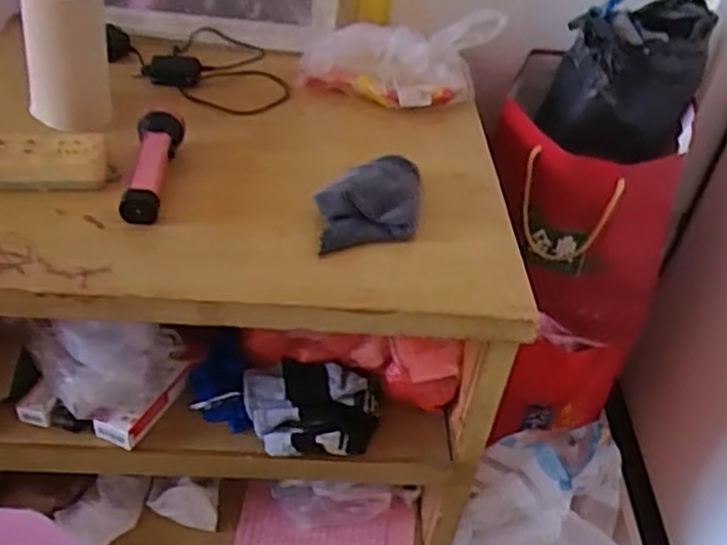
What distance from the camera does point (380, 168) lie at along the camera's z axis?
0.69m

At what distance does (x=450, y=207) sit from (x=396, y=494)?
1.294 feet

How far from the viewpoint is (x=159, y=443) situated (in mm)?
747

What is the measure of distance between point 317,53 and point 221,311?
1.280 ft

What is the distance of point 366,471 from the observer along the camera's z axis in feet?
2.50

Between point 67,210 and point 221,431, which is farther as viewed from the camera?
point 221,431

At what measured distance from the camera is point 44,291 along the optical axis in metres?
0.58

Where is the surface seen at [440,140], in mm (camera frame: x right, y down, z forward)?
(80, -136, 797)

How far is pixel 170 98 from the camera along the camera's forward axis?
79.5cm

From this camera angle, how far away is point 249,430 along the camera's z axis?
76.8cm

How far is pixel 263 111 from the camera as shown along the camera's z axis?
0.80 m

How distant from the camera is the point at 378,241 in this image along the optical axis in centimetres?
66.0

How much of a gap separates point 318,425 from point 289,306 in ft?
0.65

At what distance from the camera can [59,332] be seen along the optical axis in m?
0.69

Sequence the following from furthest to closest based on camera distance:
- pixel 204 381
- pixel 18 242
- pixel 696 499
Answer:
pixel 696 499
pixel 204 381
pixel 18 242

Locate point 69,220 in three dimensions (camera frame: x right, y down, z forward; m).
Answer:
(-0.247, -0.043, 0.645)

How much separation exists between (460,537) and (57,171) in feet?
1.95

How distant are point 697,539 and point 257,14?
0.86 metres

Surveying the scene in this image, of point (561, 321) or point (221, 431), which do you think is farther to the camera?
point (561, 321)

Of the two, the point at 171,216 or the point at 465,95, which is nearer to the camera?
the point at 171,216

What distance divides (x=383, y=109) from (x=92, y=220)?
0.33 m

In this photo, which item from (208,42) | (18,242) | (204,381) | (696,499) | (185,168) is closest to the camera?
(18,242)

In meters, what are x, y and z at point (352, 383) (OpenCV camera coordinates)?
(-0.011, 0.109, 0.757)
